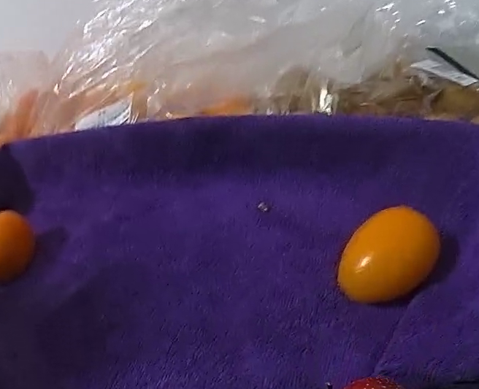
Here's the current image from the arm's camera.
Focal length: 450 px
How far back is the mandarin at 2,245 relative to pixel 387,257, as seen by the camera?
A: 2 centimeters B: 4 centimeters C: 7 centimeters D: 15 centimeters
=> C
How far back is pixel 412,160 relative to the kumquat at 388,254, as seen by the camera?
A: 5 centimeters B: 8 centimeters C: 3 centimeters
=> A
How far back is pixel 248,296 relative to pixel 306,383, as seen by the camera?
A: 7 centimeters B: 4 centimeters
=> B
